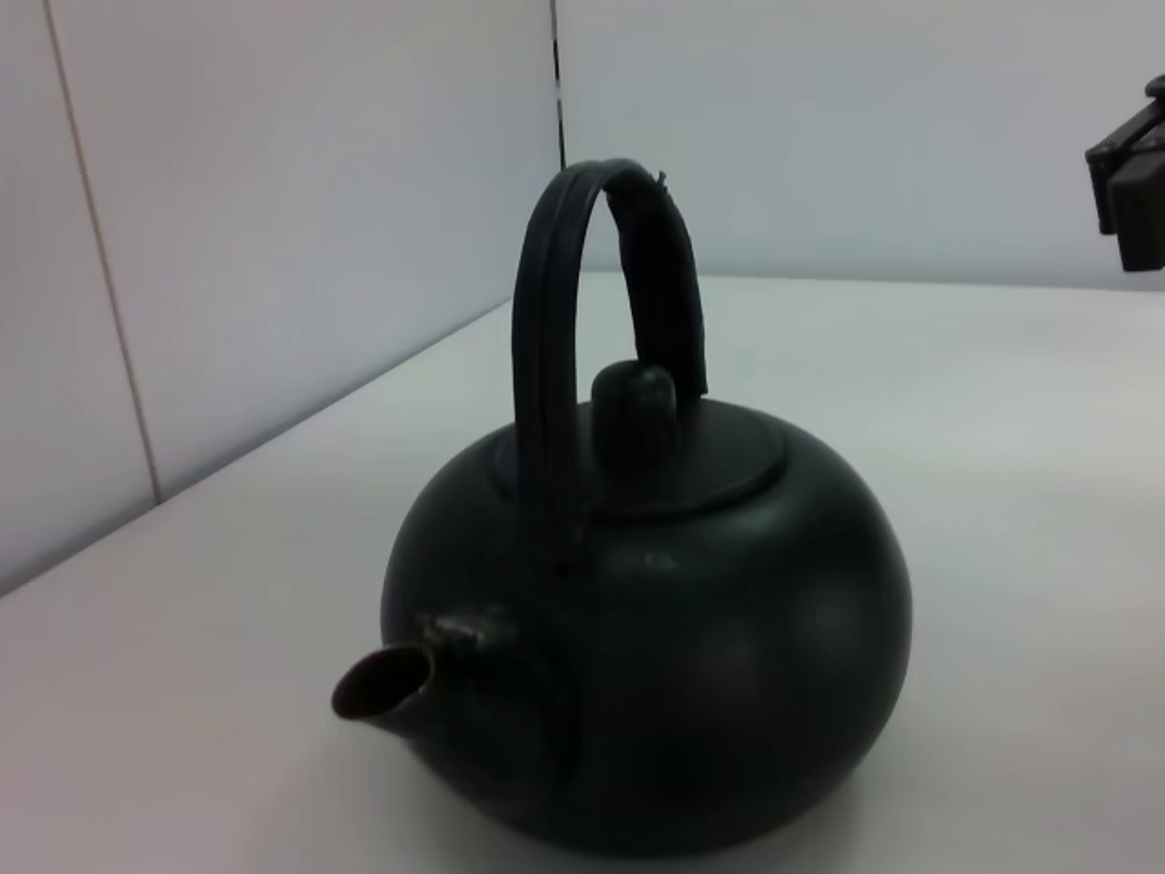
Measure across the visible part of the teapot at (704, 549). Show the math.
True size ≈ 12.0 cm
Opposite edges: (465, 450), (910, 636)
Size in pixels = √((910 - 465)² + (636 - 450)²) = 482 px
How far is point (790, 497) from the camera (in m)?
0.258
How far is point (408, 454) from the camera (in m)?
0.519
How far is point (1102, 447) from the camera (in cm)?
46.6
